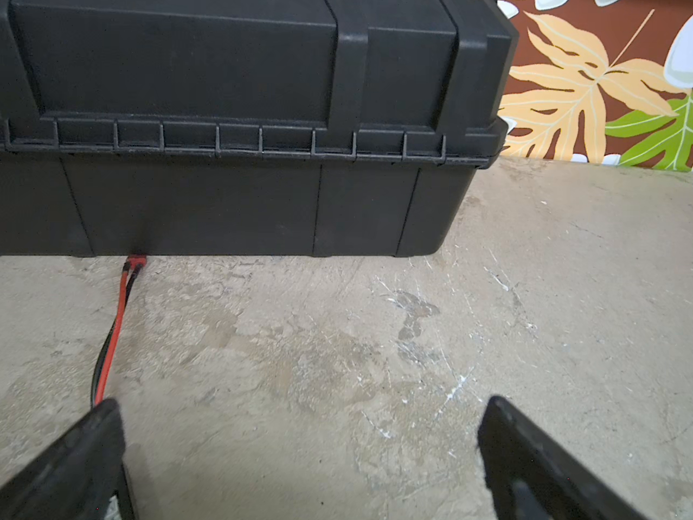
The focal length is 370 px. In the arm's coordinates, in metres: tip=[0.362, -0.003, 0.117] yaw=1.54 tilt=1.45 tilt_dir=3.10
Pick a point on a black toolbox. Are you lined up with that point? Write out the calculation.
Black toolbox: pixel (156, 89)
Going straight down, the gripper lands: below the image
Offset right in the image: about -0.087 m
Offset up in the image: about 0.157 m
Image right, in the arm's axes = (cos(yaw), sin(yaw)) = (cos(1.54), sin(1.54)) = (0.031, 1.000)
Image up, in the arm's axes = (-sin(yaw), cos(yaw)) = (-1.000, 0.031)
Move = offset right * image right + offset up * image up = -0.087 * (0.031, 1.000) + 0.157 * (-1.000, 0.031) = (-0.160, -0.082) m
Target = tip + move = (0.362, -0.003) + (-0.160, -0.082) = (0.202, -0.085) m
Length of the move = sqrt((-0.160)^2 + (-0.082)^2) = 0.180 m
Lined up (within 0.02 m)? 0.180 >= 0.02, so no
